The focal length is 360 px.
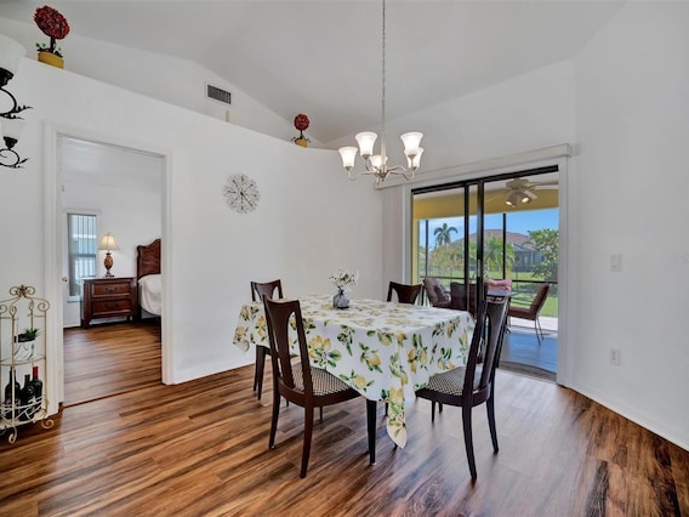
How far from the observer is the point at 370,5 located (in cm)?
303

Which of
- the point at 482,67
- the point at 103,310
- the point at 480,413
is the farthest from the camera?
the point at 103,310

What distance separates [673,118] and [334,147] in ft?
11.9

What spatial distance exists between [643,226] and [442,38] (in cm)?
221

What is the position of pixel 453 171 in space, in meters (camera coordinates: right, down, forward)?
(1.17, -0.94, 3.99)

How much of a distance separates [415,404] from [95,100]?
3.51 meters

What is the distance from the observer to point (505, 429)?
2.53 metres

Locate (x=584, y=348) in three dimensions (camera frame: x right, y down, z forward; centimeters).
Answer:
(205, 78, 322)

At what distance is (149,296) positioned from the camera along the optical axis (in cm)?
566

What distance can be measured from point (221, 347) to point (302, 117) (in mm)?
2904

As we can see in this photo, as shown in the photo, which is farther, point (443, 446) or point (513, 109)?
point (513, 109)

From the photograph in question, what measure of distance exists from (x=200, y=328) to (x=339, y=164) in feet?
8.55

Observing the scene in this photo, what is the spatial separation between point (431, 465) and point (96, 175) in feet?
21.0

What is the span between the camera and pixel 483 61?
11.4 ft

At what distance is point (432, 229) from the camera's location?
4.55 metres

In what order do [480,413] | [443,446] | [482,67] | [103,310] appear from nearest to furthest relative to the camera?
[443,446] → [480,413] → [482,67] → [103,310]

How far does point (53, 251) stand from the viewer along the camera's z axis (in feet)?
8.46

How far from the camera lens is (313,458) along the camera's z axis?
6.95 ft

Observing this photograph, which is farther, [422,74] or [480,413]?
[422,74]

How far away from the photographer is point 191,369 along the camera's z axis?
11.1 feet

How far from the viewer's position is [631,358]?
2.80m

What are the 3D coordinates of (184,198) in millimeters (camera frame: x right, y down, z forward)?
(-1507, -565, 3332)

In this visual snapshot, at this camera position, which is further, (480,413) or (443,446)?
(480,413)
